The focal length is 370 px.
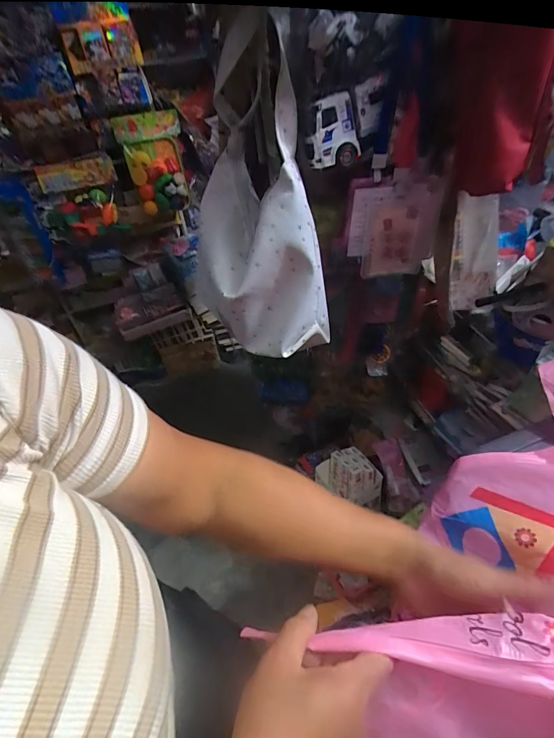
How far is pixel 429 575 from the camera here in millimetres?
314

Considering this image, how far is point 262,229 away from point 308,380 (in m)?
0.453

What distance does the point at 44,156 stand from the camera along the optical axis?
3.850ft

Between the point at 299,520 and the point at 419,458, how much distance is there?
646 millimetres

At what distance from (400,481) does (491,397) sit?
0.325 meters

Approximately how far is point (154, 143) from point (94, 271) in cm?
50.1

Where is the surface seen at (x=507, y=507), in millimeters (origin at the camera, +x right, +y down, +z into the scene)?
(252, 152, 409)

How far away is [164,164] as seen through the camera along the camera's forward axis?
125.0cm

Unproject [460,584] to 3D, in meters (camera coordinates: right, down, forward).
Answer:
(0.148, 0.175, 0.303)

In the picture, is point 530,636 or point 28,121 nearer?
point 530,636

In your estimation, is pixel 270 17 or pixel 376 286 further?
pixel 376 286

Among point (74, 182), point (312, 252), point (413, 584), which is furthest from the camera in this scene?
point (74, 182)

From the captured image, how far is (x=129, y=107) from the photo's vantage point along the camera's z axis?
114.1 cm

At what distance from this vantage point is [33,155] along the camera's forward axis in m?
1.166

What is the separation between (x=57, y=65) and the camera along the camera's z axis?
1041 mm

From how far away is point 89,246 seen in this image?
1.340 metres

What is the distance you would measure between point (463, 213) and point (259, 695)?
0.791 meters

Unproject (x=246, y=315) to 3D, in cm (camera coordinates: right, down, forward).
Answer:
(-4.8, -8.3, 58.5)

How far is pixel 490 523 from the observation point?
40.7 centimetres

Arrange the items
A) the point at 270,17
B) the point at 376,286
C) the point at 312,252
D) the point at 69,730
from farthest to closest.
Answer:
the point at 376,286, the point at 312,252, the point at 270,17, the point at 69,730

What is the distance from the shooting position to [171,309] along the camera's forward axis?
153.5 cm

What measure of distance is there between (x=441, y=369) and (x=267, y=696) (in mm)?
685

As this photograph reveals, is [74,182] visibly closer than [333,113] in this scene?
No
